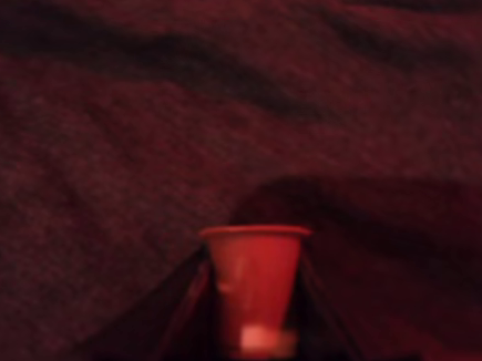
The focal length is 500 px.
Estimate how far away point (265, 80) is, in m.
0.17
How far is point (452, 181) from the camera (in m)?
0.15
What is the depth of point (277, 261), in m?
0.11
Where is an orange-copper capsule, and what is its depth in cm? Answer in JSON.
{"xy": [252, 287], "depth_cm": 10.8}
